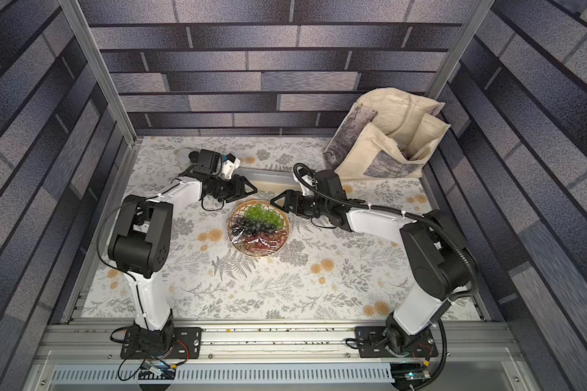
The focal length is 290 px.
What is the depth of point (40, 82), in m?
0.742
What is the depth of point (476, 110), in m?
0.889
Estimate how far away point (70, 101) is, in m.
0.868
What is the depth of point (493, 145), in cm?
82.0
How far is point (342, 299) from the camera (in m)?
0.830
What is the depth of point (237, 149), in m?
1.194
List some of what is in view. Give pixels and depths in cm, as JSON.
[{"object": "aluminium front rail frame", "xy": [481, 345], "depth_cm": 89.8}, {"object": "beige canvas tote bag", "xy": [388, 133], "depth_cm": 109.1}]
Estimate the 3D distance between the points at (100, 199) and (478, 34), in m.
1.359
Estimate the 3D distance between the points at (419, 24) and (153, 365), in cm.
123.8
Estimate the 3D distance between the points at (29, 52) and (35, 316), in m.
0.661
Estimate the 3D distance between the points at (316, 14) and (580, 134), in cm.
69.7
